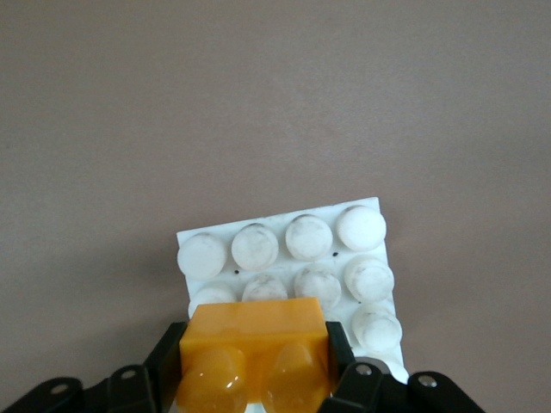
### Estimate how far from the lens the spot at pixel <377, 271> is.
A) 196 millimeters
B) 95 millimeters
A) 196 millimeters

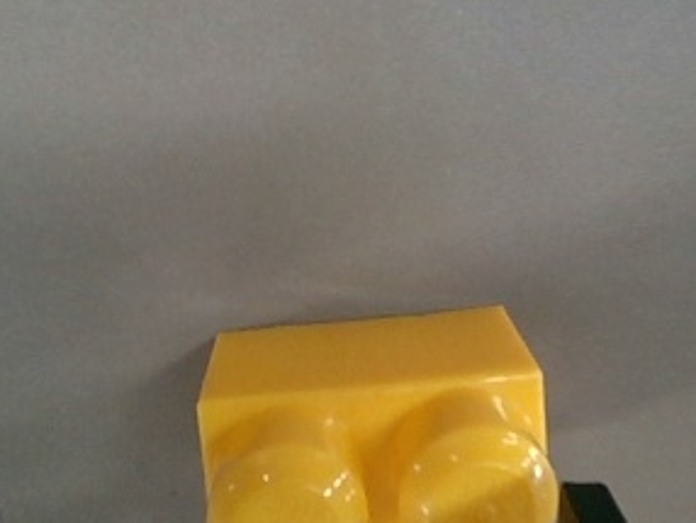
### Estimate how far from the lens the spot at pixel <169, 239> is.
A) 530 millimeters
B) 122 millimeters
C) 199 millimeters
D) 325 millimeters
C) 199 millimeters

